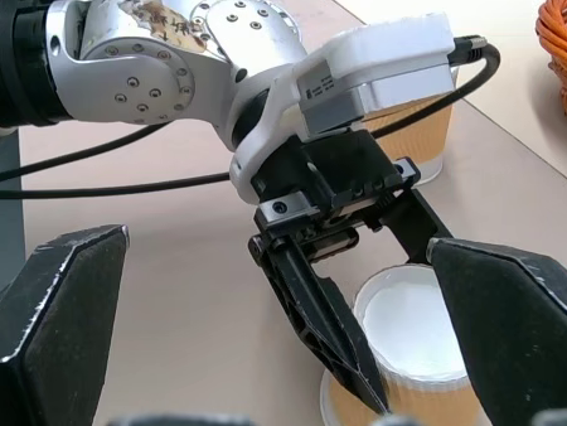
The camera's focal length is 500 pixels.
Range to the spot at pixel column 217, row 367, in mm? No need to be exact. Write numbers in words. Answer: Two hundred fifty-seven millimetres.
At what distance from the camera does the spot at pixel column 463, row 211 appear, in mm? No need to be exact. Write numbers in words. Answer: Three hundred fifty-nine millimetres.
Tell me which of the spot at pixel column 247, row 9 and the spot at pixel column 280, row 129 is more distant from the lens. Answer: The spot at pixel column 247, row 9.
